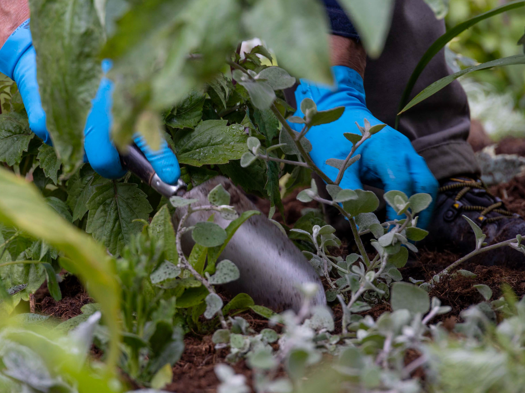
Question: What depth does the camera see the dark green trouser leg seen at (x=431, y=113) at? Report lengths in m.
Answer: The camera is 0.968 m from the dark green trouser leg seen at (x=431, y=113).

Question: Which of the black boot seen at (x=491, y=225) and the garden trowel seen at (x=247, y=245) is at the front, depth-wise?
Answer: Should be the garden trowel.

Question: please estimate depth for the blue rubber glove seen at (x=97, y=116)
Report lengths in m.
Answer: About 0.667 m from the camera.

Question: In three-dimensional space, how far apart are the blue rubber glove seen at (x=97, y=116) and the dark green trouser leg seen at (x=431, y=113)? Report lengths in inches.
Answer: Estimated: 17.8 in.

